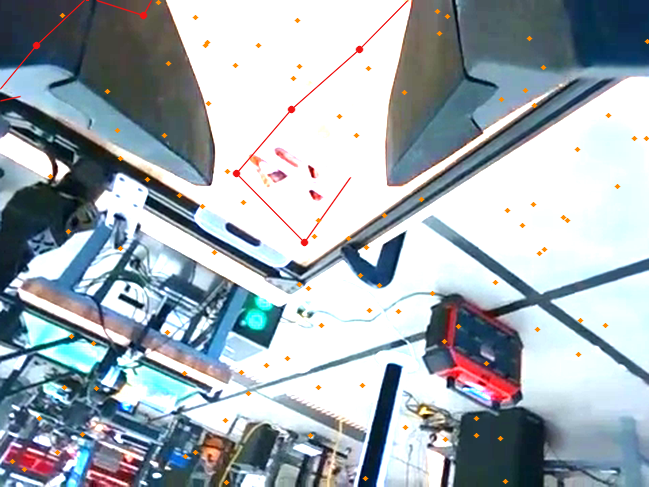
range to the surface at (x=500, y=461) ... 3.00m
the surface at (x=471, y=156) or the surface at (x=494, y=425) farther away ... the surface at (x=494, y=425)
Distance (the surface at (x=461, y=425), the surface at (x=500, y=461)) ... 0.50m
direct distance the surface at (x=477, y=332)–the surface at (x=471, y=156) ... 1.91m
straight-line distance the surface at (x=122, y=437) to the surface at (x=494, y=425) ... 2.64m
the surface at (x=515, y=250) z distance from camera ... 1.85m
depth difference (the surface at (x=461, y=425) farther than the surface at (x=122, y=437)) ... 0.52m
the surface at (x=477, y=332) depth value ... 2.19m
